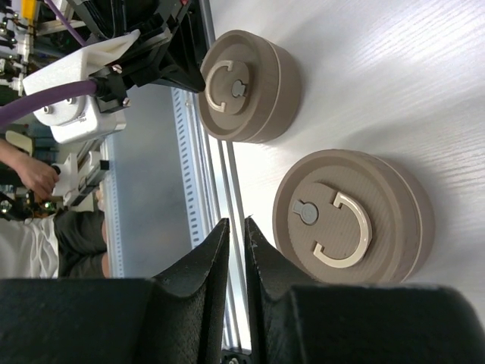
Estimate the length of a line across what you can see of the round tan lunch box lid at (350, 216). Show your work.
Actual size ≈ 12.2 cm
Opposite edges: (273, 216), (433, 216)
Apparent size = 433 - 273 = 160 px
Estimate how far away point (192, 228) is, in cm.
48.8
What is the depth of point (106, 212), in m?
0.841
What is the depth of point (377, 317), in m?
0.032
